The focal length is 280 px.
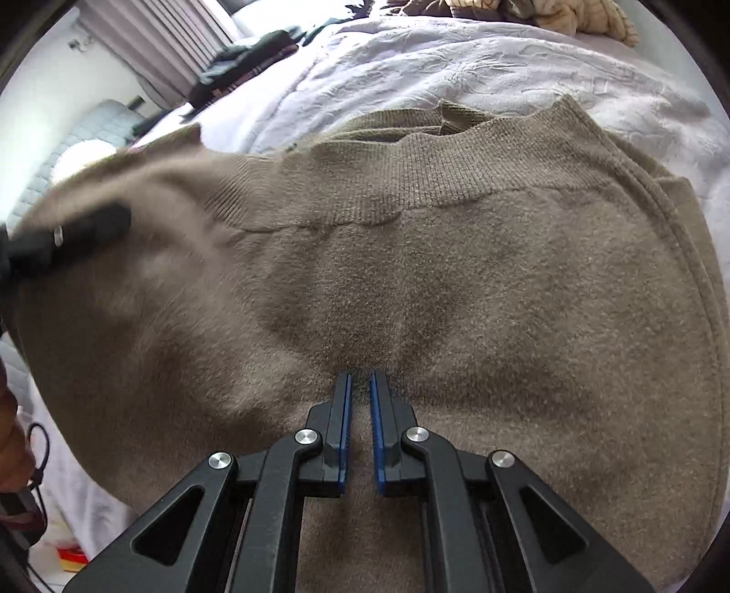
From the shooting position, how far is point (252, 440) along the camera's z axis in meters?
0.11

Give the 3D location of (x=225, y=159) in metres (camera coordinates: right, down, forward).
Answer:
(-0.103, -0.117, 0.177)

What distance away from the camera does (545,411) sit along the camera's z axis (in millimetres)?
82

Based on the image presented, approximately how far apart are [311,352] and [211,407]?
55 mm

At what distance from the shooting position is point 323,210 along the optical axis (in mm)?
150

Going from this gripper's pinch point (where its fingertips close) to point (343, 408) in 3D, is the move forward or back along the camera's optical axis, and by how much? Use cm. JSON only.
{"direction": "back", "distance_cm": 3.7}

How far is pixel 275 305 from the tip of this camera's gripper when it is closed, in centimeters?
5.8

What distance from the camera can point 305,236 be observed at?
148mm

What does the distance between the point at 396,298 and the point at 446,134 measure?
0.12 metres

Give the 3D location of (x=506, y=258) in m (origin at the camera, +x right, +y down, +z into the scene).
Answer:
(0.063, -0.023, 0.108)

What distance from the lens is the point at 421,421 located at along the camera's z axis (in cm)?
9.9

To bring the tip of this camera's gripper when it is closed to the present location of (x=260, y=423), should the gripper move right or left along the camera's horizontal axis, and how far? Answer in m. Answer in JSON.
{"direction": "left", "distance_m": 0.043}

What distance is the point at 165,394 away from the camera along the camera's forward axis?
11.2 centimetres

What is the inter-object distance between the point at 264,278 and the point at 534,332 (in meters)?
0.13

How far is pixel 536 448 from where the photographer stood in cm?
7.8

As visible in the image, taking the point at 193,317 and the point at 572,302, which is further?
the point at 193,317

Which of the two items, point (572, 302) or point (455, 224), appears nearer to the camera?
point (572, 302)

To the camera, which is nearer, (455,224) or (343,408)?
(343,408)

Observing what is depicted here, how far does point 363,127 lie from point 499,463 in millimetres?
211

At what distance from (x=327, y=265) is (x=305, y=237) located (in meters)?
0.02

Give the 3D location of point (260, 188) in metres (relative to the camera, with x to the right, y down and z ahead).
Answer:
(-0.068, -0.084, 0.172)

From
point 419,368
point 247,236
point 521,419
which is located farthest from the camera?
point 247,236

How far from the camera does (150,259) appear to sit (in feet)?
0.41

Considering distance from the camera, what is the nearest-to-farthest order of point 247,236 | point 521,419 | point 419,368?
1. point 521,419
2. point 419,368
3. point 247,236

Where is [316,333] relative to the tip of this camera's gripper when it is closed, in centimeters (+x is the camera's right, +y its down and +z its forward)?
(-2.0, -2.7, -0.3)

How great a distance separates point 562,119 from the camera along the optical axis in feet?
0.36

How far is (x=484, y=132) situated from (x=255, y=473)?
0.20m
